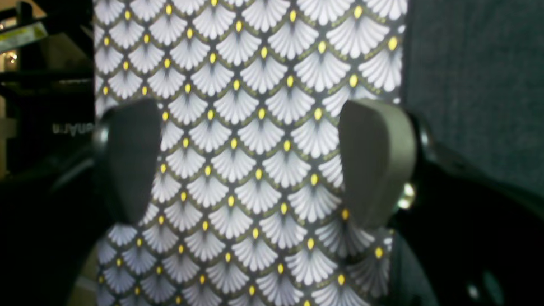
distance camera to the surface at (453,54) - 16.0 cm
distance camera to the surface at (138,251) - 24.2 cm
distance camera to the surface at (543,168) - 15.4 cm
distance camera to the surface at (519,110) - 15.5 cm
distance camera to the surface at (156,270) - 23.7 cm
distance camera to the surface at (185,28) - 21.4 cm
